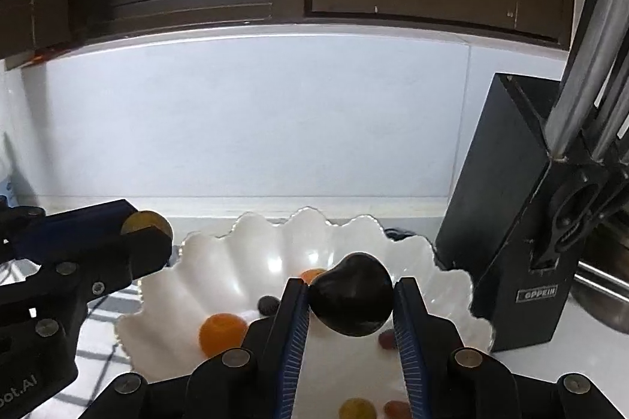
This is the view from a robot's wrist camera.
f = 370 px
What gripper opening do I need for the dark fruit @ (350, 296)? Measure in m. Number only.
0.028
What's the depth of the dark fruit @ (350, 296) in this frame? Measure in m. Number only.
0.115
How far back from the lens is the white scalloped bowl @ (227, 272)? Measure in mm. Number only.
343
